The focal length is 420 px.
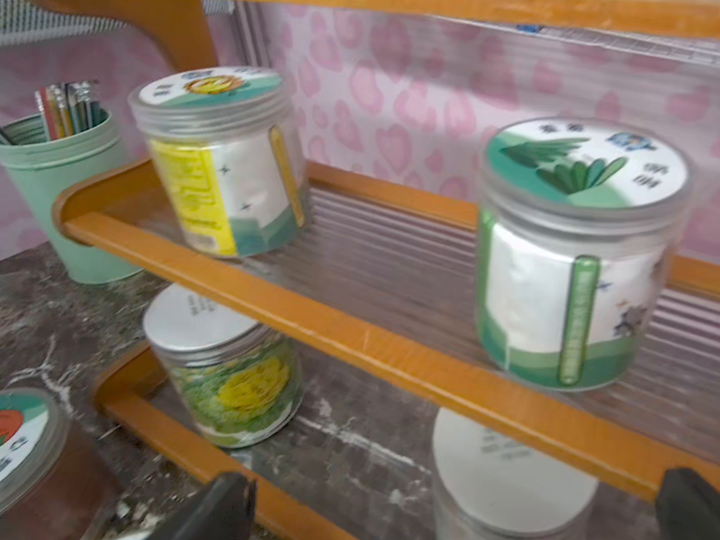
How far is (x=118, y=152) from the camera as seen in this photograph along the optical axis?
517mm

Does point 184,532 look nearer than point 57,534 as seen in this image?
Yes

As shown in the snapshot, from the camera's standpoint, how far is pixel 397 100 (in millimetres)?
591

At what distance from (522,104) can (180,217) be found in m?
0.373

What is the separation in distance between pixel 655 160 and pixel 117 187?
1.167 ft

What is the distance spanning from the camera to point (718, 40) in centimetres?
9.2

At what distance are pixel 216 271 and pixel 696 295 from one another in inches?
10.92

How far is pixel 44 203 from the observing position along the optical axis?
51.2cm

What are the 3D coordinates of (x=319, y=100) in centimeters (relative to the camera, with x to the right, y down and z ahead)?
(-5.8, -25.8, 71.0)

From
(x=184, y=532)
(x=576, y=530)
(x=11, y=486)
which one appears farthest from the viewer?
(x=11, y=486)

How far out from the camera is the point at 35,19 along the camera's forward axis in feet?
1.703

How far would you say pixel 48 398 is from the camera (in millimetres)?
323

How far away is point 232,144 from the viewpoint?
9.74 inches

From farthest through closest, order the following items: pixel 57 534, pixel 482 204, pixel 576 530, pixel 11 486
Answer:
pixel 57 534 > pixel 11 486 > pixel 576 530 > pixel 482 204

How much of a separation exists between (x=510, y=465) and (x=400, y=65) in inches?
19.78

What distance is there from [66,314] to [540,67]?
0.574 metres

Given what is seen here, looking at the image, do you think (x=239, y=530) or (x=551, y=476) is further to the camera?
(x=551, y=476)

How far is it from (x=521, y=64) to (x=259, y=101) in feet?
1.082

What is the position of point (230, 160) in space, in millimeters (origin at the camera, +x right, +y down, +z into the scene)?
(-68, -56, 251)

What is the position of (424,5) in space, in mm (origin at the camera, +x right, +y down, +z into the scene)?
(22, -83, 138)

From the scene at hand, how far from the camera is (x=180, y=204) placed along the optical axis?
27.6cm

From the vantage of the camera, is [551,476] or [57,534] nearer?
[551,476]

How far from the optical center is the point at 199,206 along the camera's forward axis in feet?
0.888
